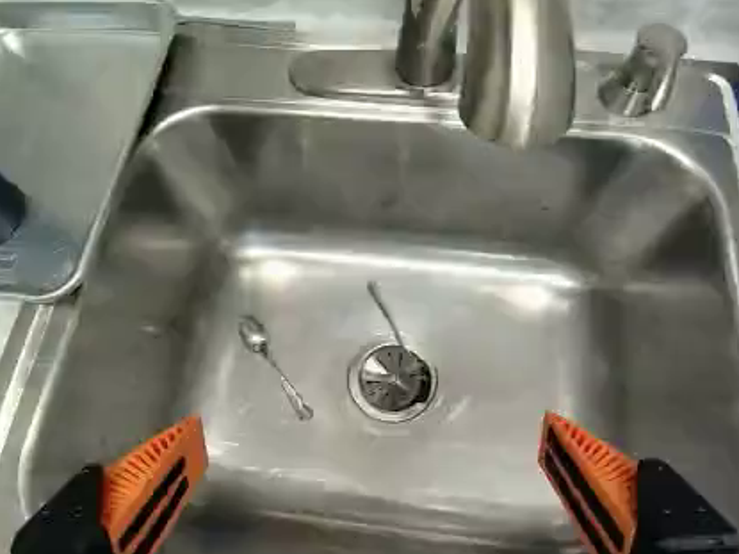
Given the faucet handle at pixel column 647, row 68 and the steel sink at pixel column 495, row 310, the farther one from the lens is the steel sink.
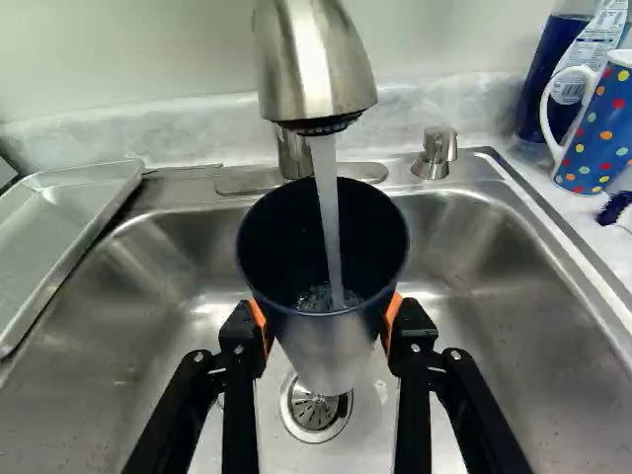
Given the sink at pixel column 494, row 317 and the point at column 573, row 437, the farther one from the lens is the sink at pixel column 494, row 317.
